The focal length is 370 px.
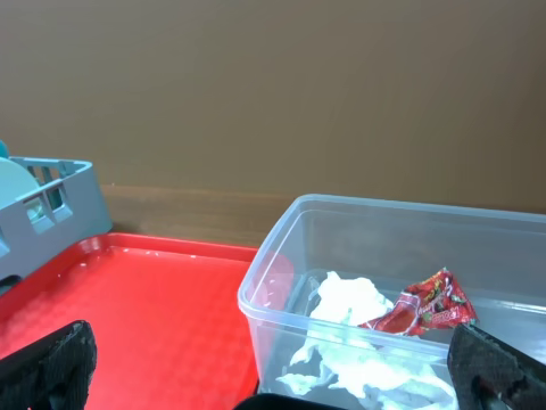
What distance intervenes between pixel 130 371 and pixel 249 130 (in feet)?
1.330

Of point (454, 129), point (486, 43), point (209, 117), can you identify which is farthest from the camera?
point (209, 117)

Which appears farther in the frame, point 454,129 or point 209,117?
point 209,117

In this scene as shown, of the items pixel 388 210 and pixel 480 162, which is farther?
pixel 480 162

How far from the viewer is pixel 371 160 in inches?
22.94

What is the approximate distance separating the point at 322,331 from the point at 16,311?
1.144ft

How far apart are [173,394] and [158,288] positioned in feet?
0.468

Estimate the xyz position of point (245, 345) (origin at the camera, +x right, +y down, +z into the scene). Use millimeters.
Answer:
(-25, 127, 334)

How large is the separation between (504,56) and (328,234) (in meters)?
0.350

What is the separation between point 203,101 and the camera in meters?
0.605

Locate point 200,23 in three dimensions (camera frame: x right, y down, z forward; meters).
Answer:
(-0.108, -0.272, 0.550)

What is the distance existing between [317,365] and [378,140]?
1.341 ft

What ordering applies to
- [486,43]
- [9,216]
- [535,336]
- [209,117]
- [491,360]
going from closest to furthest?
[491,360]
[535,336]
[9,216]
[486,43]
[209,117]

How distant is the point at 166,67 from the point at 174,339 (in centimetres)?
43.5

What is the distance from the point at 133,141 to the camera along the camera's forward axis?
2.196 feet

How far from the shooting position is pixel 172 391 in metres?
0.294

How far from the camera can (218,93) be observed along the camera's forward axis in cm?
59.2

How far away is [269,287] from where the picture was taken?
0.284 meters

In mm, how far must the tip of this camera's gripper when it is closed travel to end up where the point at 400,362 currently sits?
153

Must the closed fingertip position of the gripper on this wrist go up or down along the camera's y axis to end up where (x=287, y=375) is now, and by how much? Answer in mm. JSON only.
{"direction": "down", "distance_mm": 81}

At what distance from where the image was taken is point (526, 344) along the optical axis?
0.315 meters

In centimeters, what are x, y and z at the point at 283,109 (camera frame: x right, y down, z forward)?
(1.7, -14.9, 57.9)

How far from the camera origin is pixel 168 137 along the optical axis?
0.649 metres

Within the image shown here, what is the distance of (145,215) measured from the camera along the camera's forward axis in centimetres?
59.1

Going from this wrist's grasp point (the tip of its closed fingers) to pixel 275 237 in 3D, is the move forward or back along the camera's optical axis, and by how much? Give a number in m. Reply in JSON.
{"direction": "forward", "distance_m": 0.216}

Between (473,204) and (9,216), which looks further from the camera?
(473,204)

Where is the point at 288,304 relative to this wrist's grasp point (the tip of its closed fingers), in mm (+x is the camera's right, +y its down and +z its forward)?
(16, 64, 271)
